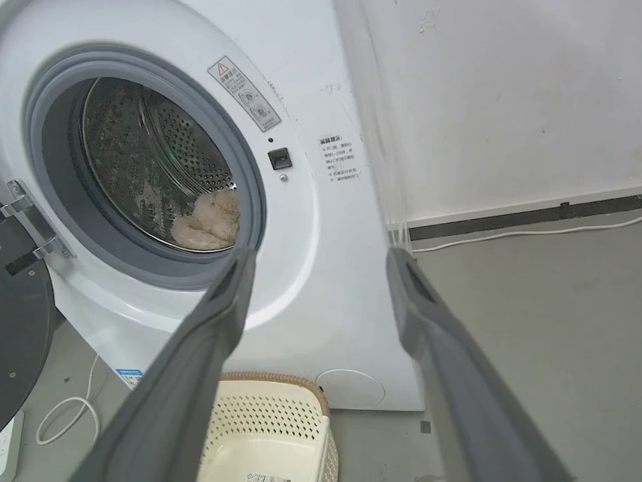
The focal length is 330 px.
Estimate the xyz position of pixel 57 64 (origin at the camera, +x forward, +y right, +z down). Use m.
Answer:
(0.343, -0.295, -0.197)

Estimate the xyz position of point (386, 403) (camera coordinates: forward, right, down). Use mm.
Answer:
(545, 107, 269)

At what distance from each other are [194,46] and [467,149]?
0.71m

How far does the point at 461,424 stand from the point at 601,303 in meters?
0.79

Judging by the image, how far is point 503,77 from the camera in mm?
721

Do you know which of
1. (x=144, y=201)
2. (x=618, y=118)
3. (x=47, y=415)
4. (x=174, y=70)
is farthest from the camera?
(x=47, y=415)

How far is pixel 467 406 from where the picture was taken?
6.5 cm

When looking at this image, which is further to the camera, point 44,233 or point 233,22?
point 44,233

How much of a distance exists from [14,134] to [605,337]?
3.253ft

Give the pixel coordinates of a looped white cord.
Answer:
(67, 422)

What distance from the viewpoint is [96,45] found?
328 millimetres

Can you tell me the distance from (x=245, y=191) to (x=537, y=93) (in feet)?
2.35

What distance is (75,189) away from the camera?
48.9 centimetres

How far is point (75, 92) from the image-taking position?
0.41m

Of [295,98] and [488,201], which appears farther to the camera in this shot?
[488,201]

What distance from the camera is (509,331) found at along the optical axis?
0.66 metres

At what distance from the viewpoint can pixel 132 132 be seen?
0.57m

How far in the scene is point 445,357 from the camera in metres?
0.07
